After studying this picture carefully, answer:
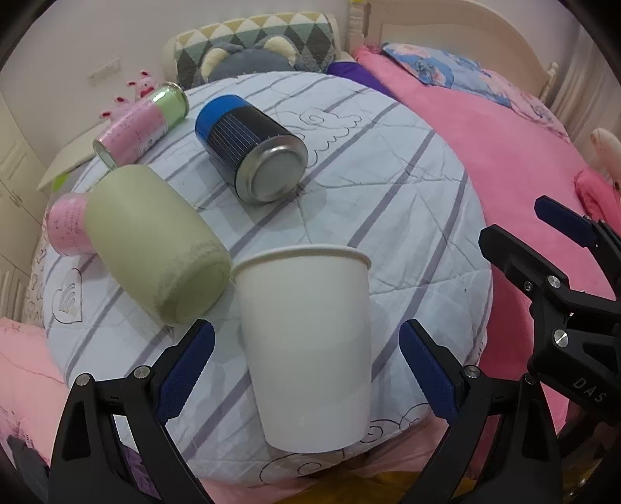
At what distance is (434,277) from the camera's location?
15.6 centimetres

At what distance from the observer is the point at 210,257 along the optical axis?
120mm

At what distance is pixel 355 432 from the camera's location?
87 millimetres

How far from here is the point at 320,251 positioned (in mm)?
92

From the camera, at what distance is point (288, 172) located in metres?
0.173

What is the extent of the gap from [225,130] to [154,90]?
0.196 m

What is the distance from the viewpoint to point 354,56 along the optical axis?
809 millimetres

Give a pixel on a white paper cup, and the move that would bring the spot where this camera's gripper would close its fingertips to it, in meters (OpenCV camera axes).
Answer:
(307,345), offset (0.001, 0.000, -0.043)

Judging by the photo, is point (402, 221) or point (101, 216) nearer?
point (101, 216)

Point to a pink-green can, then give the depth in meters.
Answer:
(144, 124), 0.208 meters

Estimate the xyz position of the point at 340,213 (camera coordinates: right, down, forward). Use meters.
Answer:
(0.028, -0.032, 0.185)

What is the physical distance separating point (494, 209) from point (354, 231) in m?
0.440

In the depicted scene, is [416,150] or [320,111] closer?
[416,150]

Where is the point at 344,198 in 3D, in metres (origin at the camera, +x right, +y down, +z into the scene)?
(0.032, -0.046, 0.192)

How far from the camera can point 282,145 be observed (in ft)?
0.502

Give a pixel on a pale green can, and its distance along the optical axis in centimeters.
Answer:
[155,244], 10.6 centimeters

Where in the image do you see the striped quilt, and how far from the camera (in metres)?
[388, 202], 0.189 metres

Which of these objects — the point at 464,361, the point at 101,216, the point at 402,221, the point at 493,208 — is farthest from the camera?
the point at 493,208

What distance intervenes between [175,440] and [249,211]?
0.605ft

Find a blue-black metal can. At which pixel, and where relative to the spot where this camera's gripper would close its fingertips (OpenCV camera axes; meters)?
(252,147), offset (-0.035, -0.106, 0.015)

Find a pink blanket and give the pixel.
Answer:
(505, 155)

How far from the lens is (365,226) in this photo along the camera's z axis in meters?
0.178

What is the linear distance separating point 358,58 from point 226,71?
588 mm
